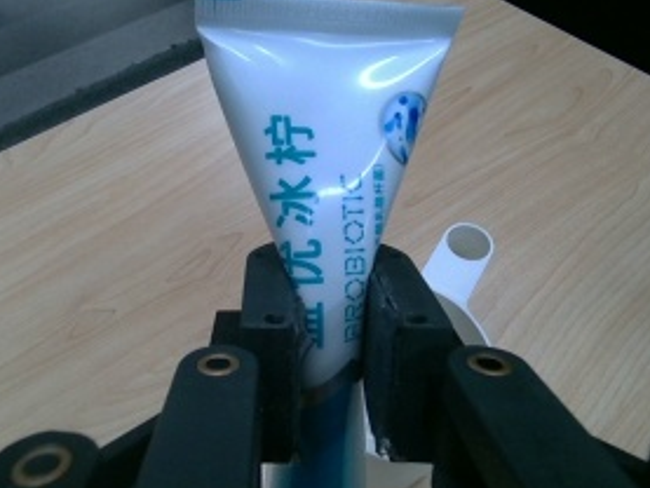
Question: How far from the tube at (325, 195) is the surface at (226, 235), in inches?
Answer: Around 10.8 in.

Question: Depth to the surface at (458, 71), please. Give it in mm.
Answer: Around 472 mm.

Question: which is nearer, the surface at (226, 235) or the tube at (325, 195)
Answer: The tube at (325, 195).

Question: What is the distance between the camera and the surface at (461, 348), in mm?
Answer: Around 78 mm.

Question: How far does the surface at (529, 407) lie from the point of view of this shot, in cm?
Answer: Around 6.5 cm.

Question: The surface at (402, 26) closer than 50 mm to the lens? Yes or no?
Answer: No.

